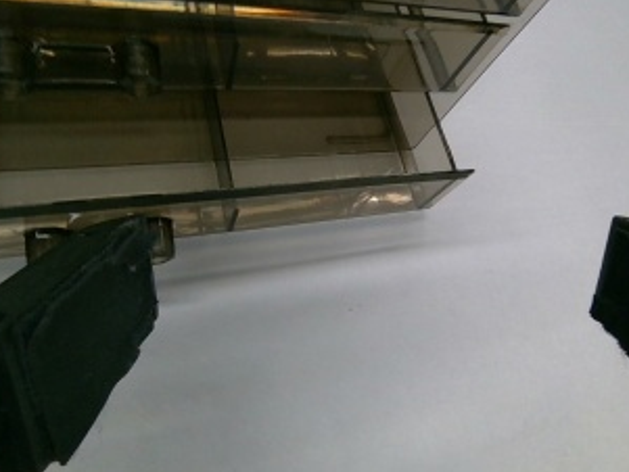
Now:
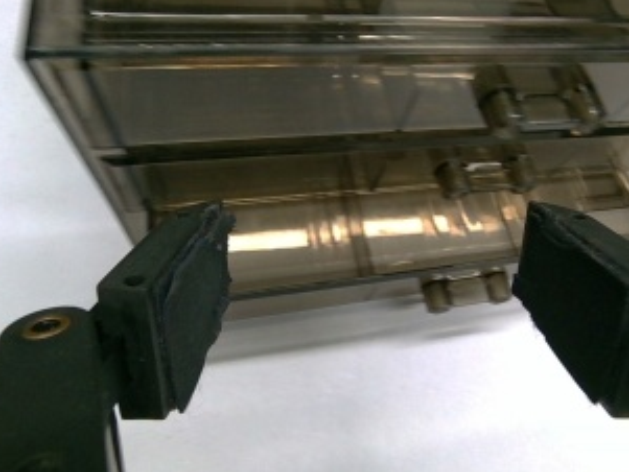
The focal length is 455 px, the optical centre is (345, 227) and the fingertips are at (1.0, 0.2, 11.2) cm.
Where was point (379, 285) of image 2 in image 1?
out of view
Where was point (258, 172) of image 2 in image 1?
out of view
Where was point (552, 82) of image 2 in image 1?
out of view
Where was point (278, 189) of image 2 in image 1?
out of view
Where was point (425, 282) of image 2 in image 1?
[28, 233]
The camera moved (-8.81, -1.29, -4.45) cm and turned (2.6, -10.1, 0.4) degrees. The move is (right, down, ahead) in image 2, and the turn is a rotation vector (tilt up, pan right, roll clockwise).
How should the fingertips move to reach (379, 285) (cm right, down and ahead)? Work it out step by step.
In image 1: out of view, so can't triangulate
Depth by eye: about 16.9 cm
Right of the camera = (x - centre x) * depth / focal length = (379 - 345) * 16.9 / 455 = 1.3 cm
Down from the camera = (y - centre y) * depth / focal length = (285 - 227) * 16.9 / 455 = 2.2 cm
From the fingertips = (right, down, depth) - fingertips = (1.3, 2.2, 16.9) - (1.0, 0.2, 11.2) = (0.3, 2.0, 5.7) cm
Between the fingers? no
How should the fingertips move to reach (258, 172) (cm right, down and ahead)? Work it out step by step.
In image 1: out of view, so can't triangulate
Depth by eye: about 13.4 cm
Right of the camera = (x - centre x) * depth / focal length = (258 - 345) * 13.4 / 455 = -2.6 cm
Down from the camera = (y - centre y) * depth / focal length = (172 - 227) * 13.4 / 455 = -1.6 cm
From the fingertips = (right, down, depth) - fingertips = (-2.6, -1.6, 13.4) - (1.0, 0.2, 11.2) = (-3.6, -1.8, 2.2) cm
Between the fingers? no
